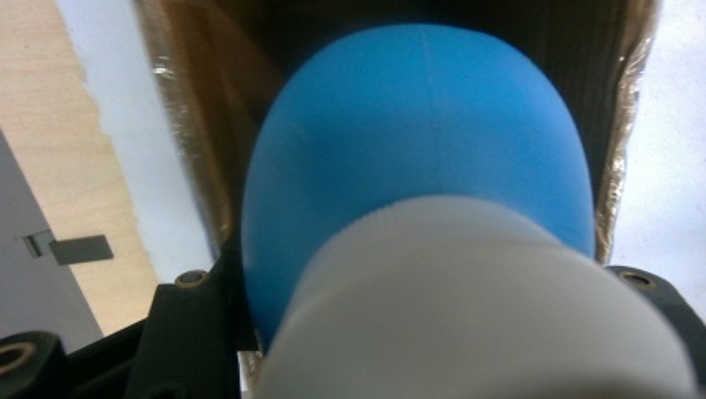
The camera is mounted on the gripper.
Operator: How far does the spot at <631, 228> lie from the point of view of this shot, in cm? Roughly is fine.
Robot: 27 cm.
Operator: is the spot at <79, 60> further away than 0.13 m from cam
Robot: Yes.
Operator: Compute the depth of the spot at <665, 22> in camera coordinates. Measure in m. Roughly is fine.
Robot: 0.22 m.
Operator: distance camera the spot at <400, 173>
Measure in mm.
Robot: 80 mm.
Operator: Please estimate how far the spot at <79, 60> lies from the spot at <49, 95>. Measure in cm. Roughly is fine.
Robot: 4 cm.
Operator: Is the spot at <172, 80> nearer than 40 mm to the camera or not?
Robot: No.
